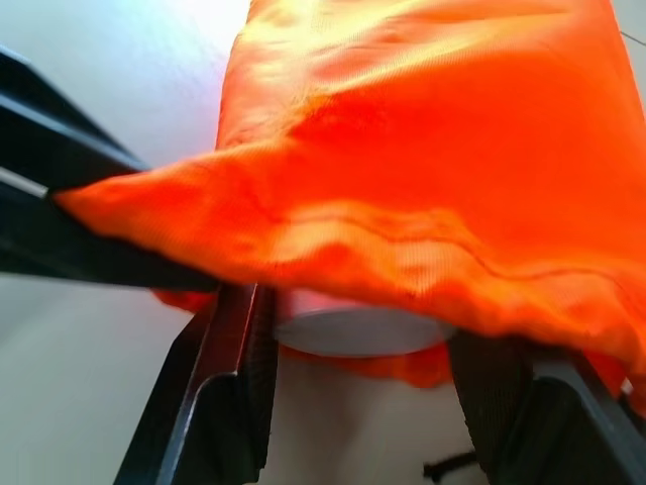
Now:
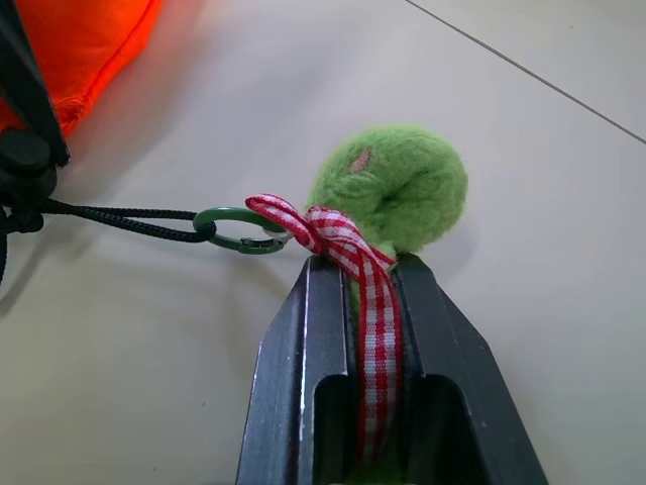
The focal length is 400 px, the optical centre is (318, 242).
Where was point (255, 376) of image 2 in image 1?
on the gripper
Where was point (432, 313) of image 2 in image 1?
on the gripper
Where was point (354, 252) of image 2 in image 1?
moved
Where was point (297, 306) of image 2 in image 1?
on the gripper
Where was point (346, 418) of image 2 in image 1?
on the gripper
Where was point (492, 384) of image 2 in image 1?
on the gripper
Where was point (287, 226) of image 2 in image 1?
moved
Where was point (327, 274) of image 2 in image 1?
on the gripper
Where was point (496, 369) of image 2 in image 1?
on the gripper
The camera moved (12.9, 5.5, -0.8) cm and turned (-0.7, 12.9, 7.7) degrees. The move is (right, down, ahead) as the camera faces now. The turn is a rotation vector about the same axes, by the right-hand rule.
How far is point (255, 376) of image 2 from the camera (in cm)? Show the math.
Match in image 1: it moves with the camera, so can't triangulate
Depth ~ 6.1 cm
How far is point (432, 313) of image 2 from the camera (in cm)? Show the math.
Match in image 1: it moves with the camera, so can't triangulate
Depth ~ 6.7 cm
